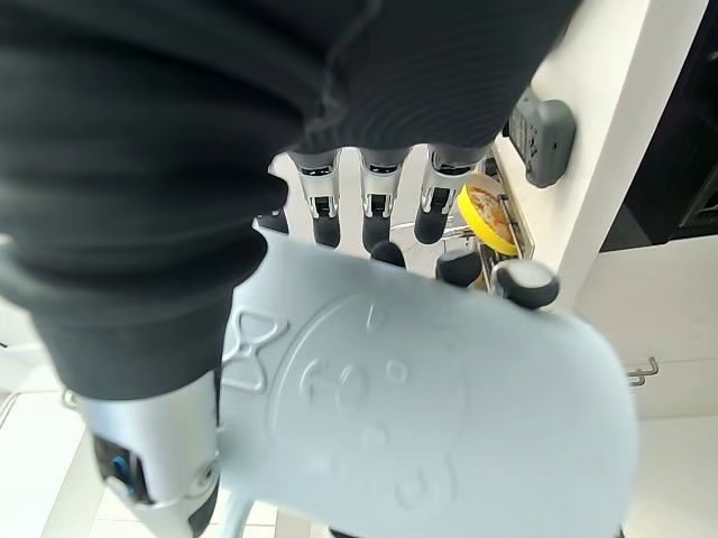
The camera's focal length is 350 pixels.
the surface at (411, 278) z distance from camera: 10 cm
the surface at (304, 50) camera distance: 5 cm
farther-by the surface at (678, 306) vs the surface at (192, 439): 47 cm
viewer distance to the surface at (411, 364): 10 cm
distance camera to the surface at (545, 425): 10 cm
